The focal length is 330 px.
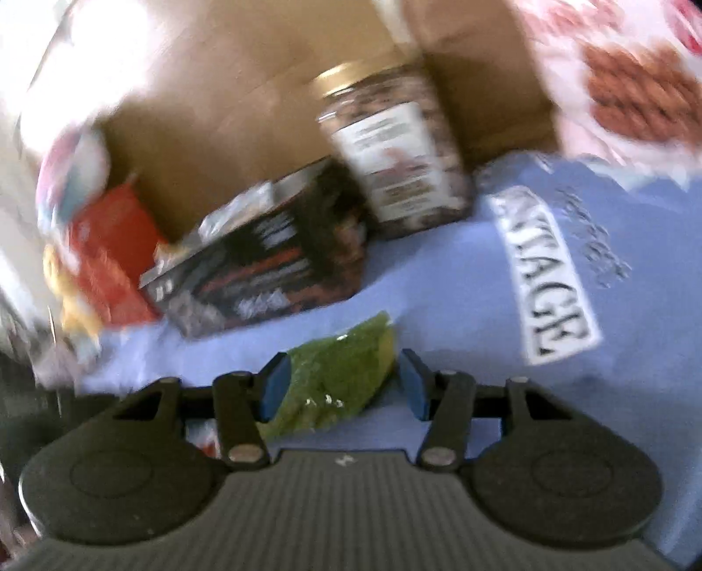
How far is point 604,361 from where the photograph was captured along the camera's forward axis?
0.336 ft

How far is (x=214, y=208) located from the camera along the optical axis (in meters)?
0.434

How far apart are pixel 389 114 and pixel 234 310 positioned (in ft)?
0.672

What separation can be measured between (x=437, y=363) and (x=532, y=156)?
234mm

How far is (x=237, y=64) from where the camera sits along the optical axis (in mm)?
290

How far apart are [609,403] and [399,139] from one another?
0.719 ft

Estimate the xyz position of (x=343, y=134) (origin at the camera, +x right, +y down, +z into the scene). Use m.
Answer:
(-0.006, -0.121, 0.243)

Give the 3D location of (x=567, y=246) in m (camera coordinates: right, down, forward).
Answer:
(0.129, -0.023, 0.164)

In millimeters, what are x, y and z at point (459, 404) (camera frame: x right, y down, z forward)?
(28, 30, 76)

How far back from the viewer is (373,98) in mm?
222

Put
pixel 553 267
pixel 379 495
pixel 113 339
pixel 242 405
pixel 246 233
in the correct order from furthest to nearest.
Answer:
pixel 113 339
pixel 246 233
pixel 553 267
pixel 242 405
pixel 379 495

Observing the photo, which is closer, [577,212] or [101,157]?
[577,212]

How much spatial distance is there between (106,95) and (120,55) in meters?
0.075

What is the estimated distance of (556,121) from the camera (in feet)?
0.786

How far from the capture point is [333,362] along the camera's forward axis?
156 mm

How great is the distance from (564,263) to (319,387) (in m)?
0.150

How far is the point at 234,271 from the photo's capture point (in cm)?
24.6

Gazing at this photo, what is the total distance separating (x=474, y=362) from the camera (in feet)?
0.482

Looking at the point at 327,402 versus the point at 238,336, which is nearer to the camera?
the point at 327,402

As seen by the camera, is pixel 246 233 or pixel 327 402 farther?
pixel 246 233

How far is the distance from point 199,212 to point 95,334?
36.4cm

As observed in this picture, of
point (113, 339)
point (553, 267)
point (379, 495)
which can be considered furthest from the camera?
point (113, 339)

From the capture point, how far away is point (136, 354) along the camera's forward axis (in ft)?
1.138
